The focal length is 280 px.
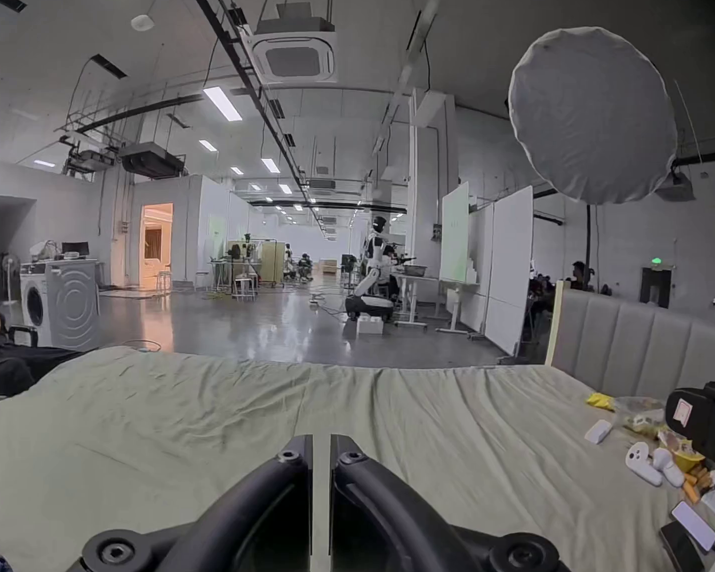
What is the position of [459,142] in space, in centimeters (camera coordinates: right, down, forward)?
(264.9, -366.5, 647.2)

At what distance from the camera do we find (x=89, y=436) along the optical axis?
347mm

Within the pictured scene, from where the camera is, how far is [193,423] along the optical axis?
0.509m

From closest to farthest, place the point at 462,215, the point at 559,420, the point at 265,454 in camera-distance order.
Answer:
the point at 265,454 → the point at 559,420 → the point at 462,215

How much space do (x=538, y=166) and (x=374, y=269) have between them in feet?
10.354

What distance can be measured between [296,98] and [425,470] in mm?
7364

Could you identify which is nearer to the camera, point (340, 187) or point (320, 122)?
point (320, 122)

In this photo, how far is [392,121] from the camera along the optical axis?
20.859 feet

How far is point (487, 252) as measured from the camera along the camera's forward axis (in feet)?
11.634

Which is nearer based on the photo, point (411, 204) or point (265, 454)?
point (265, 454)

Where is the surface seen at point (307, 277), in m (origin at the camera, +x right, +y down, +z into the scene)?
(-1.248, -0.220, 7.009)

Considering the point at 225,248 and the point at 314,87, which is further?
the point at 225,248

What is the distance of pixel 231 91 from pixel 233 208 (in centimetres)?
389.4

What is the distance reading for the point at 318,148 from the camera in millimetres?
7389

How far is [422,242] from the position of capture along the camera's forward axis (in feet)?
19.049

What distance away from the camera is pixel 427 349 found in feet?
10.066

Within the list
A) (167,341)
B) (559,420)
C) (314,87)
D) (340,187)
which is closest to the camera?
(559,420)

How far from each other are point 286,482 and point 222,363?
0.965m

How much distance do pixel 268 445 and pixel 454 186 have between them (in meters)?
6.431

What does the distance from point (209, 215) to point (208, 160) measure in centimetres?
173.4

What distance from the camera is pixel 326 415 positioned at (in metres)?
0.637

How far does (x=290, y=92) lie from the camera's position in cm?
559.2

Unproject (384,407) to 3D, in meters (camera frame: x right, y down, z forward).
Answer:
(0.077, 0.319, 0.705)
